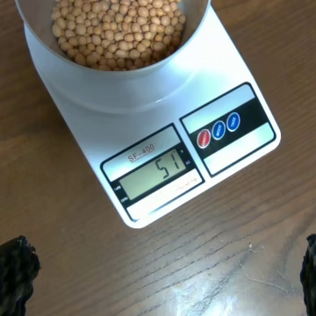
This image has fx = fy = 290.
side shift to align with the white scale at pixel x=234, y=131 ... right: 5 cm
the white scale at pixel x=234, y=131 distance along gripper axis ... 15 cm
